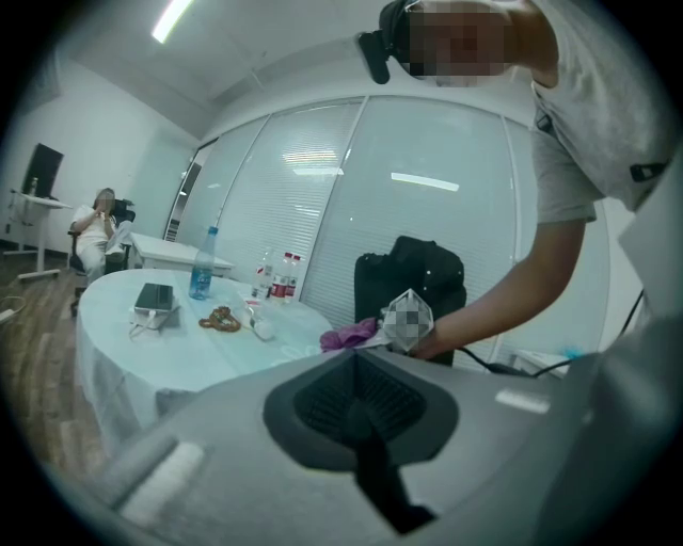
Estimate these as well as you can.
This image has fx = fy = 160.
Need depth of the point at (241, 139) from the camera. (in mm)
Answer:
1380 mm
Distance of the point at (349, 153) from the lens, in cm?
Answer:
95.4 cm
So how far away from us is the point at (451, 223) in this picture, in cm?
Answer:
75.0 cm
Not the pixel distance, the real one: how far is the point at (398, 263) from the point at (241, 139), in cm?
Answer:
223.8 cm
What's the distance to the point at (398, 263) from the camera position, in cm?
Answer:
59.9 cm
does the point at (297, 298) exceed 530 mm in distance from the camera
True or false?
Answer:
true
